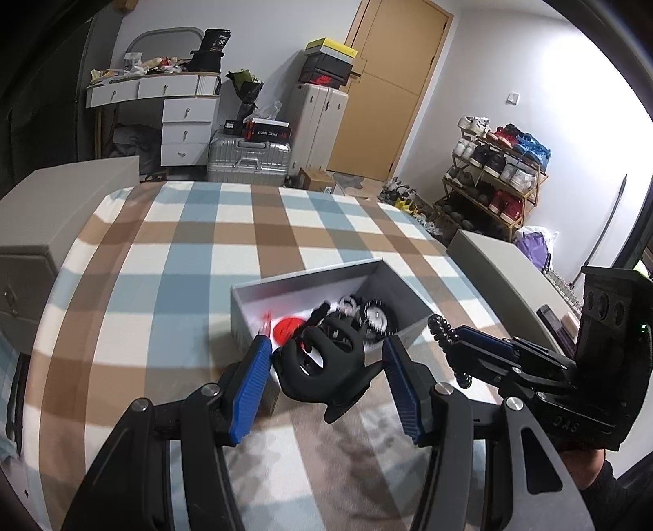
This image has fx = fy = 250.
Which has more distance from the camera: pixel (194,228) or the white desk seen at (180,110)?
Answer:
the white desk seen at (180,110)
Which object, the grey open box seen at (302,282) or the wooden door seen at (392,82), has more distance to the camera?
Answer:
the wooden door
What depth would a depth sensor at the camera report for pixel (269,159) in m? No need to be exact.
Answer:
1.3 m
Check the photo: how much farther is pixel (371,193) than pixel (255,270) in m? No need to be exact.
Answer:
1.7 m
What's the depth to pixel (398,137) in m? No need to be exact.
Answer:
2.1 m
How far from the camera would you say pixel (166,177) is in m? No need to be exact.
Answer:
1.3 m
